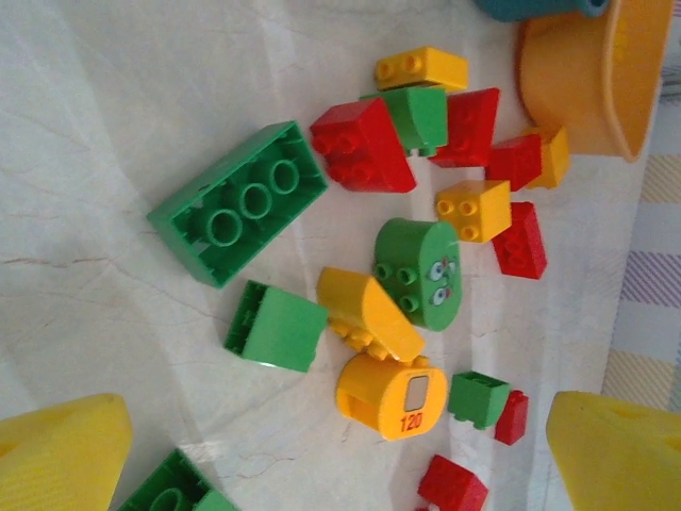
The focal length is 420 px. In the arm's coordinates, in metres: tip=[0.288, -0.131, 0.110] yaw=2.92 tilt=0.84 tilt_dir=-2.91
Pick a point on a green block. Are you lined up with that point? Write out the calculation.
Green block: pixel (218, 220)
Where the gripper would land, going straight down: (162, 329)
Error right in the image ≈ 0.016 m
Error up in the image ≈ 0.041 m
Image right, in the arm's axes = (cos(yaw), sin(yaw)) = (cos(2.92), sin(2.92)) = (-0.976, 0.220)
Image up, in the arm's axes = (-sin(yaw), cos(yaw)) = (-0.220, -0.976)
Move = error right · image right + error up · image up = 0.016 · (-0.976, 0.220) + 0.041 · (-0.220, -0.976) = (-0.025, -0.036) m
New position = tip + move = (0.288, -0.131) + (-0.025, -0.036) = (0.263, -0.167) m
Distance to move = √((-0.025)² + (-0.036)²) = 0.044 m
Lined up (within 0.02 m)? 0.044 ≥ 0.02, so no
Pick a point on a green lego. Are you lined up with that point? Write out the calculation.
Green lego: pixel (278, 327)
Where the gripper would land, going straight down: (162, 329)
Error right in the image ≈ 0.042 m
Error up in the image ≈ -0.005 m
Image right, in the arm's axes = (cos(yaw), sin(yaw)) = (cos(2.92), sin(2.92)) = (-0.976, 0.220)
Image up, in the arm's axes = (-sin(yaw), cos(yaw)) = (-0.220, -0.976)
Move = error right · image right + error up · image up = 0.042 · (-0.976, 0.220) + (-0.005) · (-0.220, -0.976) = (-0.040, 0.014) m
New position = tip + move = (0.288, -0.131) + (-0.040, 0.014) = (0.248, -0.117) m
Distance to move = √((-0.040)² + 0.014²) = 0.042 m
Lined up (within 0.02 m)? 0.042 ≥ 0.02, so no
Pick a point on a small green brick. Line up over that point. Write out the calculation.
Small green brick: pixel (176, 487)
Where the gripper would land, going straight down: (162, 329)
Error right in the image ≈ -0.002 m
Error up in the image ≈ -0.060 m
Image right, in the arm's axes = (cos(yaw), sin(yaw)) = (cos(2.92), sin(2.92)) = (-0.976, 0.220)
Image up, in the arm's axes = (-sin(yaw), cos(yaw)) = (-0.220, -0.976)
Move = error right · image right + error up · image up = -0.002 · (-0.976, 0.220) + (-0.060) · (-0.220, -0.976) = (0.015, 0.058) m
New position = tip + move = (0.288, -0.131) + (0.015, 0.058) = (0.303, -0.073) m
Distance to move = √(0.015² + 0.058²) = 0.060 m
Lined up already (within 0.02 m)? 0.060 ≥ 0.02, so no
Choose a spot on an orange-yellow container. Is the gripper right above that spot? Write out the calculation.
Orange-yellow container: pixel (590, 69)
Where the gripper would land, going straight down: (162, 329)
Error right in the image ≈ 0.275 m
Error up in the image ≈ 0.140 m
Image right, in the arm's axes = (cos(yaw), sin(yaw)) = (cos(2.92), sin(2.92)) = (-0.976, 0.220)
Image up, in the arm's axes = (-sin(yaw), cos(yaw)) = (-0.220, -0.976)
Move = error right · image right + error up · image up = 0.275 · (-0.976, 0.220) + 0.140 · (-0.220, -0.976) = (-0.299, -0.076) m
New position = tip + move = (0.288, -0.131) + (-0.299, -0.076) = (-0.011, -0.207) m
Distance to move = √((-0.299)² + (-0.076)²) = 0.309 m
Lined up (within 0.02 m)? 0.309 ≥ 0.02, so no
